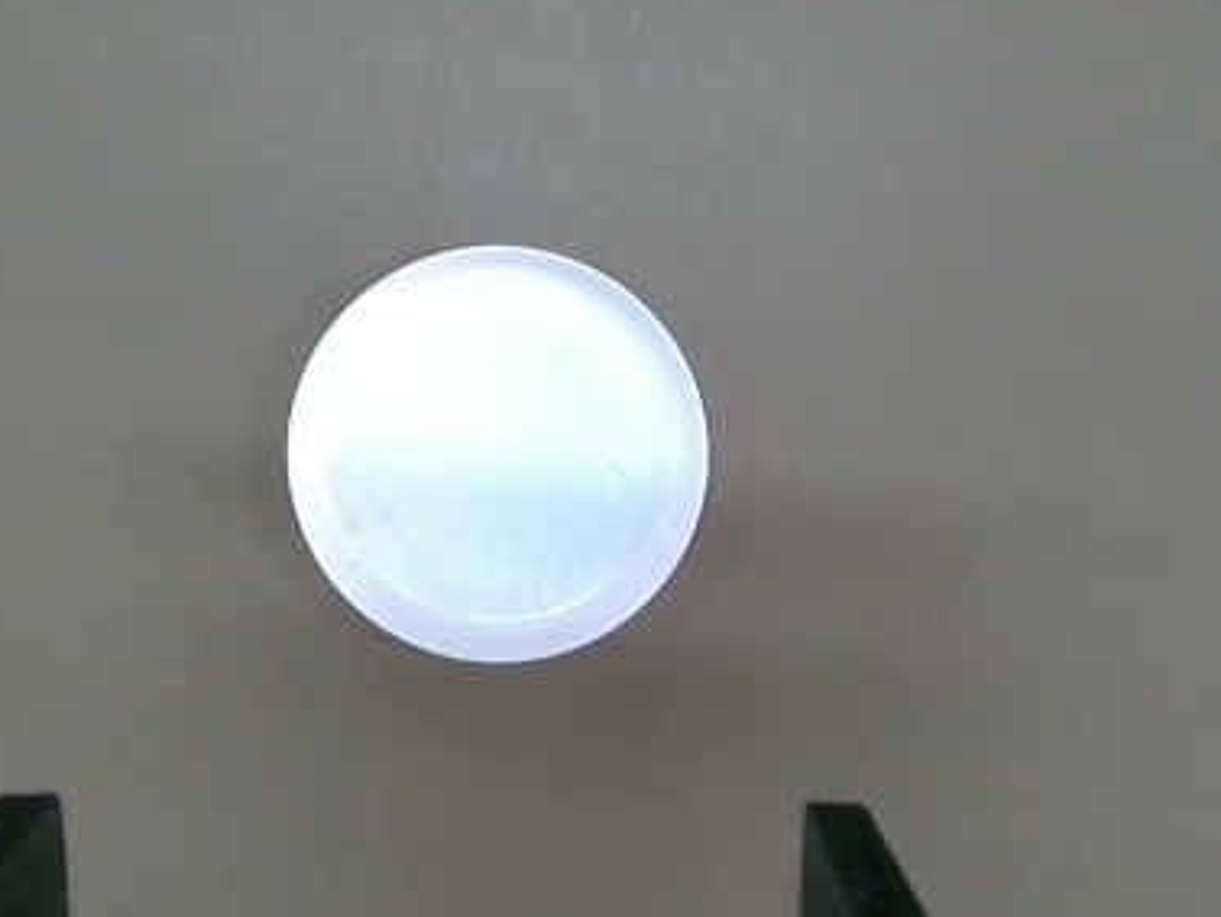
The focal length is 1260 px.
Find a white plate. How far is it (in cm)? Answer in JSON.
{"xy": [497, 445], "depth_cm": 56.8}
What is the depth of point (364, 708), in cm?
58.5
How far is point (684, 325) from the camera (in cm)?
56.7
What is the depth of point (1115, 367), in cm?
56.5
